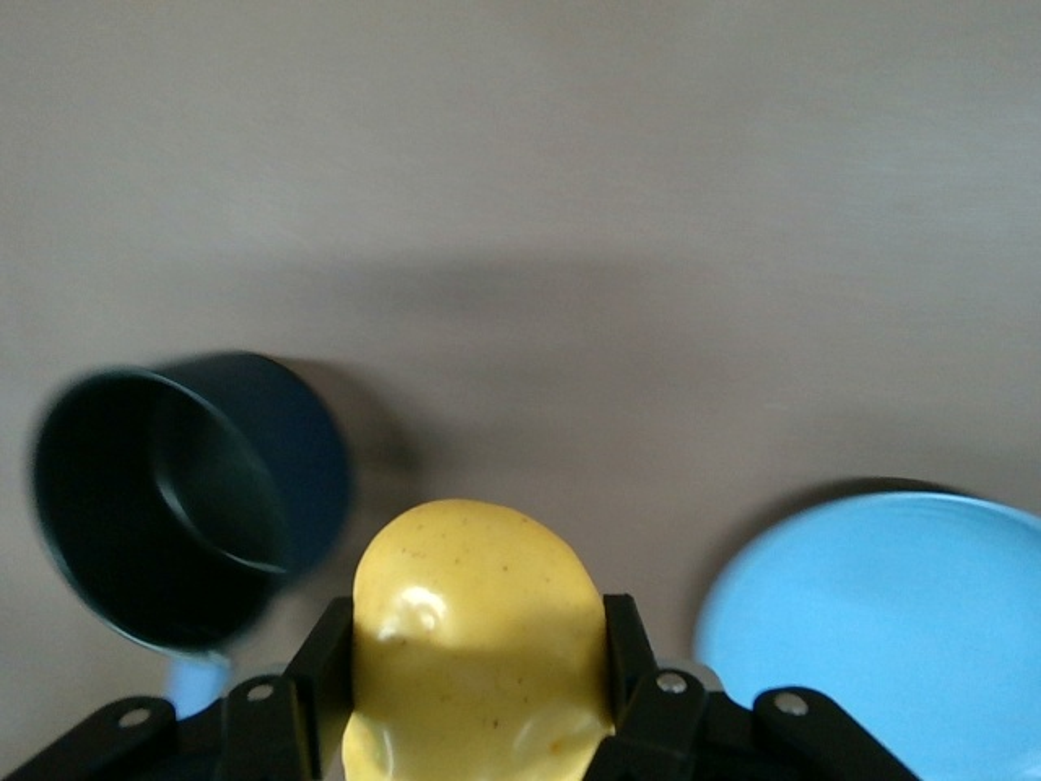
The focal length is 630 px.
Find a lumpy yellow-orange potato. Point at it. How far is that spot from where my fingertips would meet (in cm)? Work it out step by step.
Where the fingertips would meet: pixel (483, 622), depth ≈ 16.4 cm
Lumpy yellow-orange potato: pixel (482, 643), depth ≈ 13.2 cm
Ahead = object depth − fingertip depth = 13.2 − 16.4 = -3.2 cm
Right of the fingertips ≈ 0.2 cm
Down from the fingertips ≈ -0.7 cm
Distance = √(ahead² + right² + down²) = √((-3.2)² + 0.2² + (-0.7)²) = 3.3 cm
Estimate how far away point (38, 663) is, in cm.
54.5
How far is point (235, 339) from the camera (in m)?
0.41
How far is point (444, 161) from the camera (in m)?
0.35
